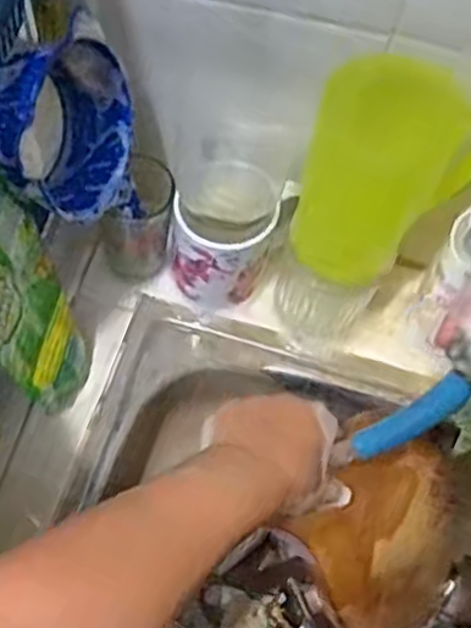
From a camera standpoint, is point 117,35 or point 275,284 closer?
point 117,35

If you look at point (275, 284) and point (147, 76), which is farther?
point (275, 284)

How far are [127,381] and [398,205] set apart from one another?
0.822 feet

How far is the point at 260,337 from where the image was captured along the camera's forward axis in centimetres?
63.8

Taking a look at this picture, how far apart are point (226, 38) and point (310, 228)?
0.140 m

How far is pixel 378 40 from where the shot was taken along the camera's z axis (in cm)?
50.4

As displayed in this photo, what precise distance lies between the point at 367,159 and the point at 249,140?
0.084 m

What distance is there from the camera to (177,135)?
0.554 meters

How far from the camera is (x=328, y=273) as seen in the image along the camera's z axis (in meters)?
0.572

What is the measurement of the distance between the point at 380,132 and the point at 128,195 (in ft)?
0.606

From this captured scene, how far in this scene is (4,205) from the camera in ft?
1.559

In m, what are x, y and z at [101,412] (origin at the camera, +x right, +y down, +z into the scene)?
(-0.112, 0.083, 0.588)

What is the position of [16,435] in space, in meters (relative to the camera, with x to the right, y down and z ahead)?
(-0.177, 0.099, 0.563)

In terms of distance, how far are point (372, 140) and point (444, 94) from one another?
5.0cm

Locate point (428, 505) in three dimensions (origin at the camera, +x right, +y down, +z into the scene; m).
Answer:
(0.165, 0.167, 0.625)

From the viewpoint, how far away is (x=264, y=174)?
1.824ft

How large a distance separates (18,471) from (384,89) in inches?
14.91

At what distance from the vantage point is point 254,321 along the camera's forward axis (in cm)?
63.9

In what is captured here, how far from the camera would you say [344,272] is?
0.569m

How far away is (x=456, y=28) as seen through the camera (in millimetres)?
485

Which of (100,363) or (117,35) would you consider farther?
(100,363)
